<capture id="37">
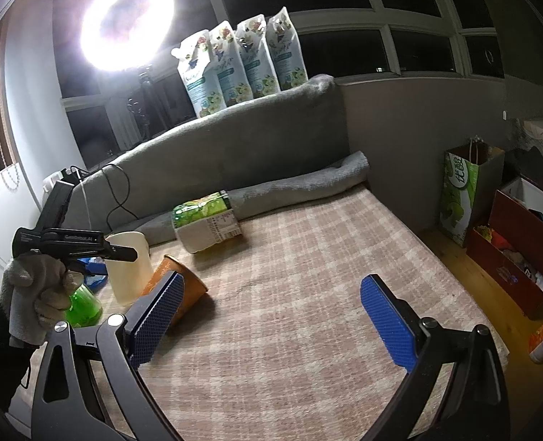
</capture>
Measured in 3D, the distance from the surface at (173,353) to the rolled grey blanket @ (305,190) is 31.2 cm.
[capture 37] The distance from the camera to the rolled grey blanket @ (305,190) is 36.9 cm.
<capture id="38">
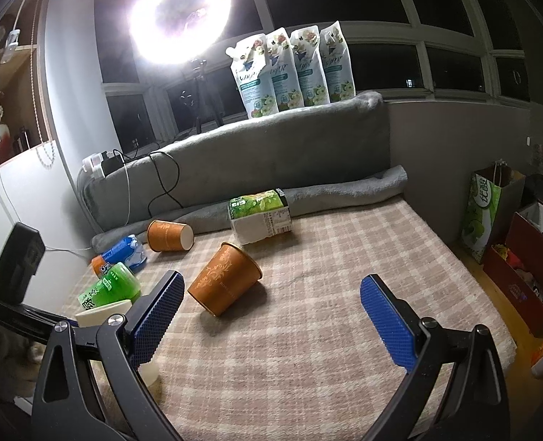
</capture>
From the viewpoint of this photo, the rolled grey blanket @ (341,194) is 39.4 cm away.
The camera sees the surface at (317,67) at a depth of 42.2 cm.
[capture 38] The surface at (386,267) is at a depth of 26.3 cm.
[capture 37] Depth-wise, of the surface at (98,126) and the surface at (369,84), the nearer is the surface at (369,84).
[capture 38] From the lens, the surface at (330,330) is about 21.1 cm away.
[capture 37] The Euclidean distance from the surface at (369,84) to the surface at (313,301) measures 39.5 cm.
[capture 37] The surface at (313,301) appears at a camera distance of 22.1 cm.
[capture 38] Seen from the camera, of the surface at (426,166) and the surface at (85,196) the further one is the surface at (85,196).
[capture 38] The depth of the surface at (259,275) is 28.4 cm.
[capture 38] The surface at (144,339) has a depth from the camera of 6.8 cm.
